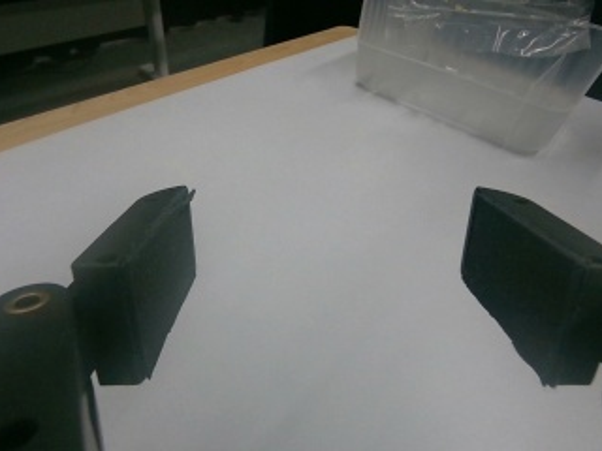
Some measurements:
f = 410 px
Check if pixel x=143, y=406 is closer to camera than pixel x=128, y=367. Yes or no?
no
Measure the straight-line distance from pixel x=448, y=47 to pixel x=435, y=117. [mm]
123 millimetres
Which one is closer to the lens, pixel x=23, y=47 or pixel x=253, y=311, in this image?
pixel x=253, y=311
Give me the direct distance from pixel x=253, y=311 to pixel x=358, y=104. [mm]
288 millimetres
